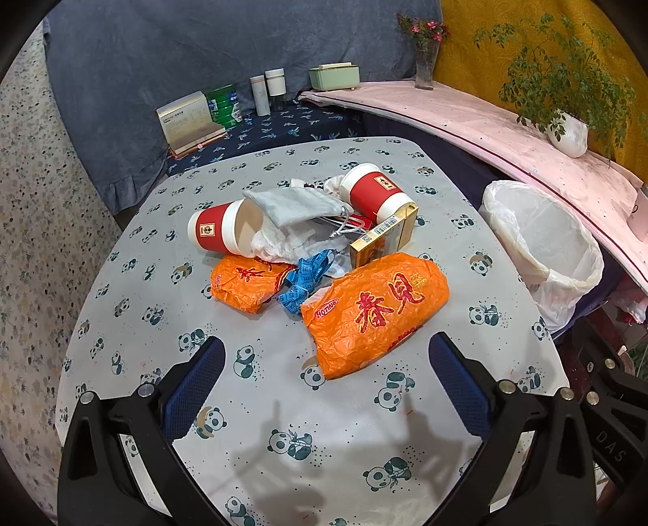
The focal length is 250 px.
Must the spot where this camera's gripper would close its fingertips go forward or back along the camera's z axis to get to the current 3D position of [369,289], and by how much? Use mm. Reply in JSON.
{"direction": "forward", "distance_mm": 89}

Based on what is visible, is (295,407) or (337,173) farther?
(337,173)

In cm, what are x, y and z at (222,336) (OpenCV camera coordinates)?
(-10.6, 7.7, 23.5)

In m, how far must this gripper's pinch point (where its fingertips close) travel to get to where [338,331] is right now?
0.075

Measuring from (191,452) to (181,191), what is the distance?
0.510m

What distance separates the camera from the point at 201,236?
0.263 meters

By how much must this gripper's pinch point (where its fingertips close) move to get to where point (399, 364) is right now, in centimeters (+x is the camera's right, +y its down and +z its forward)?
(6.6, 5.4, 6.8)

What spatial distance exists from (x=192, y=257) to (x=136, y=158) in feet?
2.579

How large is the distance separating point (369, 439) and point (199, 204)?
17.81 inches

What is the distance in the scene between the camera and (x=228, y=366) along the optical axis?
211 mm

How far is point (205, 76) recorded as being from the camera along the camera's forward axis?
27.87 inches

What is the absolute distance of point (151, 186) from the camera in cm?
81.6

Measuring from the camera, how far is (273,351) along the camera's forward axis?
22.0 cm

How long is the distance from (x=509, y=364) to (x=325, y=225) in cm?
23.8

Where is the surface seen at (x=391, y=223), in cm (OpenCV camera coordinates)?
(6.6, -3.9, 24.0)

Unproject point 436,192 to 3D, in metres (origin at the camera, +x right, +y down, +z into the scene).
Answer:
(0.180, -0.114, 0.363)

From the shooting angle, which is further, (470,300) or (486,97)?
(486,97)

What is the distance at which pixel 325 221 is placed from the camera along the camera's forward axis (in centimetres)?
25.6

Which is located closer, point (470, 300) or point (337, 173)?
point (470, 300)

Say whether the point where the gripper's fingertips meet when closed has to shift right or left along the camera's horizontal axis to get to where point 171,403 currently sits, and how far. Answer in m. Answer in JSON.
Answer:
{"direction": "left", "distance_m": 0.050}

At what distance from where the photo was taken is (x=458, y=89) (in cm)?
92.4

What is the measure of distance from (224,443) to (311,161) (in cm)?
47.9

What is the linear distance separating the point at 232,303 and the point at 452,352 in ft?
0.702

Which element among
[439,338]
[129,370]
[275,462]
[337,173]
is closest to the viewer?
[439,338]

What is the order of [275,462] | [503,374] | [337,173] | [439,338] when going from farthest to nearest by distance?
[337,173], [503,374], [275,462], [439,338]

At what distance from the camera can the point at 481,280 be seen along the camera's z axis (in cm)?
24.3

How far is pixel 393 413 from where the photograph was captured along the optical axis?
17.1 centimetres
